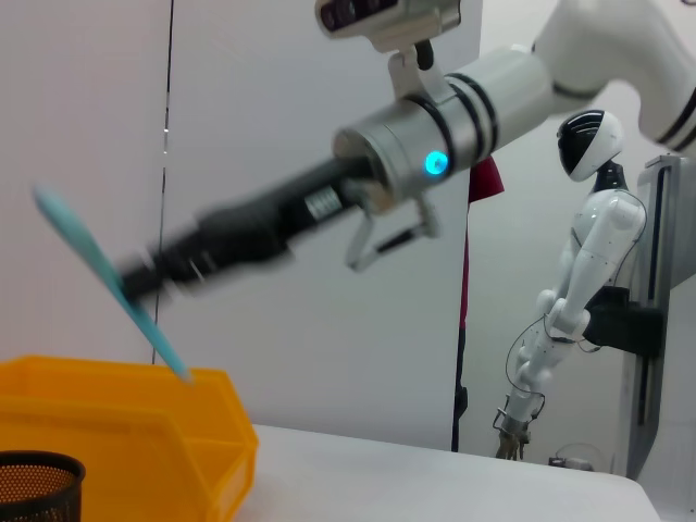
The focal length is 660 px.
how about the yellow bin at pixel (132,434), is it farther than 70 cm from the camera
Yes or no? no
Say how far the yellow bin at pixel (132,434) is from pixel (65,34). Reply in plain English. The yellow bin at pixel (132,434) and pixel (65,34) sit about 42.9 cm from each other.
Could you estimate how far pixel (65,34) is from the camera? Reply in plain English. From where the picture was taken, pixel (65,34) is about 66.7 cm away.
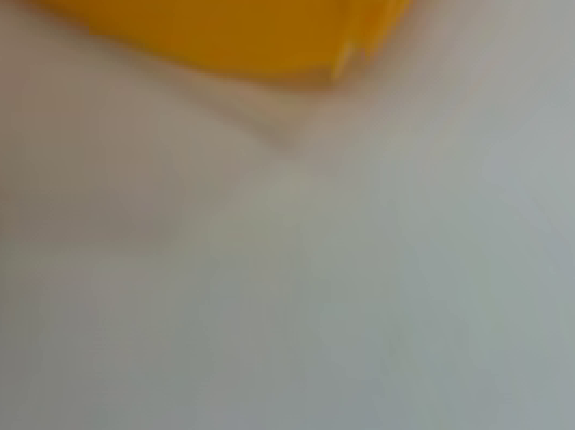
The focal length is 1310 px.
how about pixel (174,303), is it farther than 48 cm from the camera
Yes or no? no
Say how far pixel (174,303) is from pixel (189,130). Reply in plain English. Pixel (174,303) and pixel (189,130) sit about 5.3 cm from each other.
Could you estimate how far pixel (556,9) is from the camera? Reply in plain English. From where the picture was taken, pixel (556,9) is about 37.8 cm away.
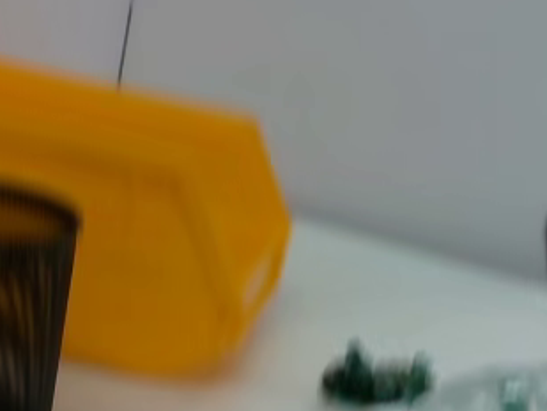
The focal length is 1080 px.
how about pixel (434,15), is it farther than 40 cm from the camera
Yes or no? yes
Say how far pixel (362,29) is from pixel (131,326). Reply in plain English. Pixel (362,29) and pixel (131,326) sit about 43.0 cm from each other.
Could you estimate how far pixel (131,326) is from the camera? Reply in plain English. From where the picture was taken, pixel (131,326) is about 51.0 cm away.
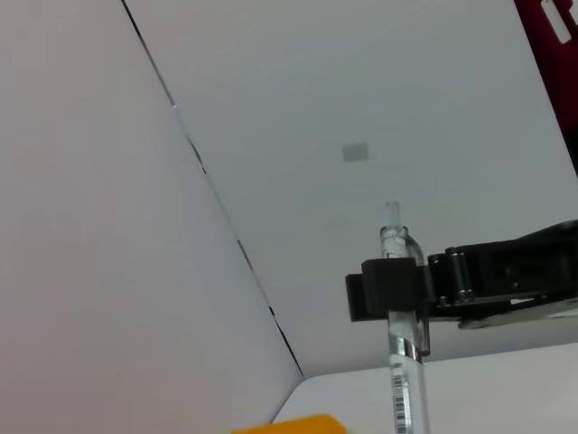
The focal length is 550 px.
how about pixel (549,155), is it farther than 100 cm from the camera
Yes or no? no
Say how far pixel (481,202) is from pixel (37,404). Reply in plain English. Pixel (481,202) and pixel (37,404) sit about 47.2 cm from each other.
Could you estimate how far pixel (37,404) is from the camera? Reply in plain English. From where the picture was taken, pixel (37,404) is about 45.2 cm away.
